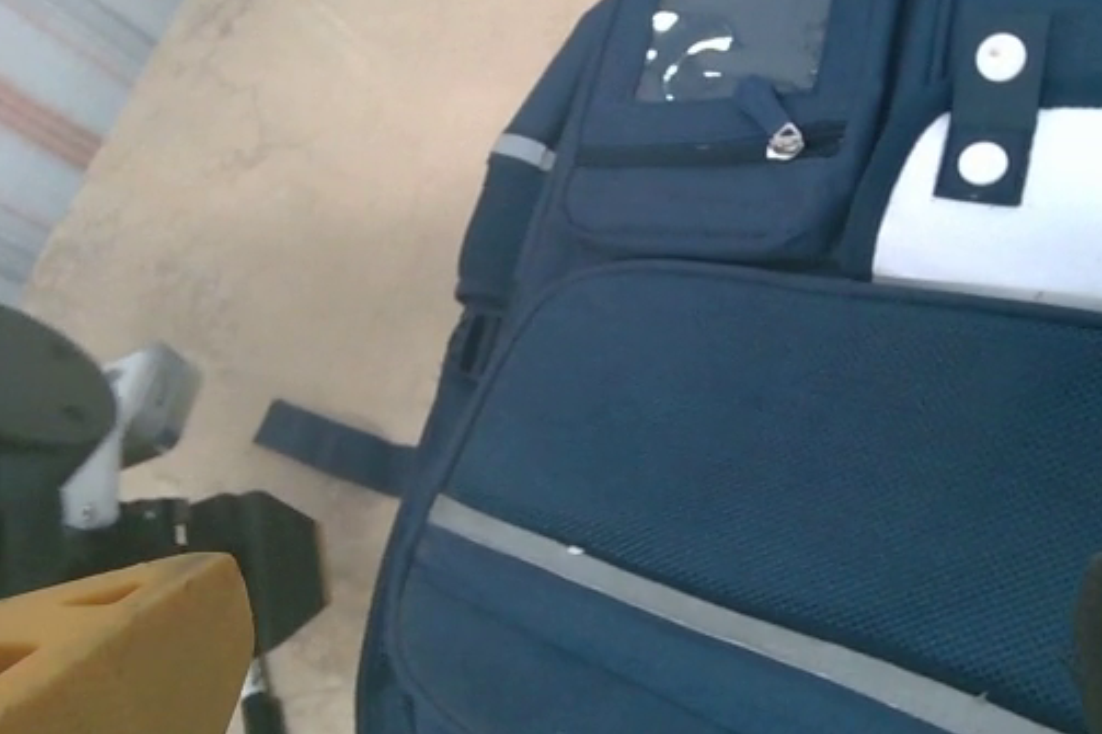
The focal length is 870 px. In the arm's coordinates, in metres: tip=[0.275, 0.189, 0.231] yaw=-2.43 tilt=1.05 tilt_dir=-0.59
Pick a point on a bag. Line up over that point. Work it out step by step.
Bag: pixel (912, 253)
Going straight down, the gripper lands at: (912, 698)
Offset right in the picture ≈ 0.015 m
Offset up in the picture ≈ 0.122 m
Picture right, in the arm's axes = (cos(yaw), sin(yaw)) = (cos(-2.43), sin(-2.43)) = (-0.757, -0.653)
Picture up, in the arm's axes = (-sin(yaw), cos(yaw)) = (0.653, -0.757)
Move = offset right × picture right + offset up × picture up = 0.015 × (-0.757, -0.653) + 0.122 × (0.653, -0.757) = (0.068, -0.102) m
Target = tip + move = (0.275, 0.189) + (0.068, -0.102) = (0.343, 0.087) m
Length of the move = √(0.068² + (-0.102)²) = 0.123 m
Already lined up (within 0.02 m)? 0.123 ≥ 0.02, so no
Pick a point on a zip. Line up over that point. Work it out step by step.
Zip: pixel (820, 139)
Going straight down, the gripper lands at: (912, 698)
Offset right in the picture ≈ -0.009 m
Offset up in the picture ≈ 0.174 m
Picture right, in the arm's axes = (cos(yaw), sin(yaw)) = (cos(-2.43), sin(-2.43)) = (-0.757, -0.653)
Picture up, in the arm's axes = (-sin(yaw), cos(yaw)) = (0.653, -0.757)
Move = offset right × picture right + offset up × picture up = -0.009 × (-0.757, -0.653) + 0.174 × (0.653, -0.757) = (0.120, -0.126) m
Target = tip + move = (0.275, 0.189) + (0.120, -0.126) = (0.395, 0.063) m
Length of the move = √(0.120² + (-0.126)²) = 0.174 m
Already lined up (within 0.02 m)? 0.174 ≥ 0.02, so no
